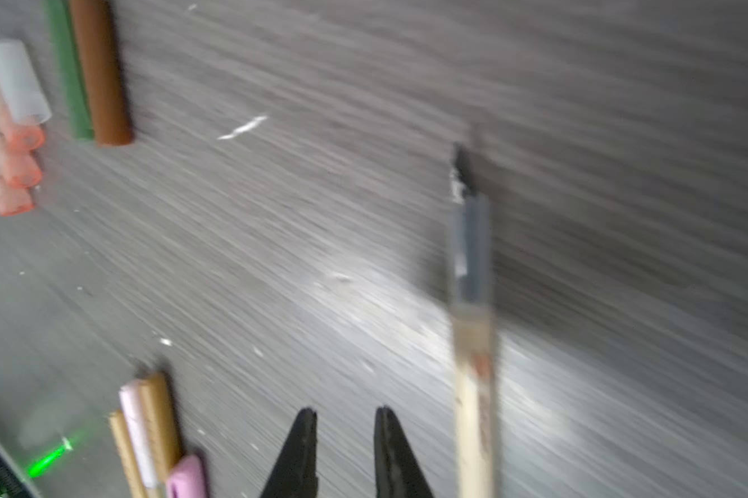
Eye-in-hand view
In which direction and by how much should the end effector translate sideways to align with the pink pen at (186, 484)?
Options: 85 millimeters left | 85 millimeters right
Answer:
85 millimeters left
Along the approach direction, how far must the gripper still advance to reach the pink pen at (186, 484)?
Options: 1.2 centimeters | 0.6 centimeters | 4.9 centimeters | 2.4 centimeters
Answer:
4.9 centimeters
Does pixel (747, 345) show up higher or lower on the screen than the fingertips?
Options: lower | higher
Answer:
higher
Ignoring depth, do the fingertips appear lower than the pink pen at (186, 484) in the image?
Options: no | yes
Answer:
no
